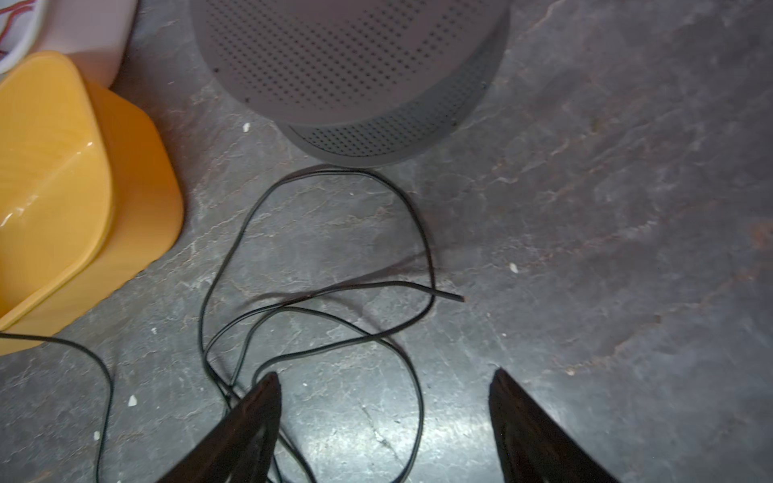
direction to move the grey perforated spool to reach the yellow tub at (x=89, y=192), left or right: left
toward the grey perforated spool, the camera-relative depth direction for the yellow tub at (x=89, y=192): closer
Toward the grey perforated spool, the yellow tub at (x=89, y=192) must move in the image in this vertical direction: up.
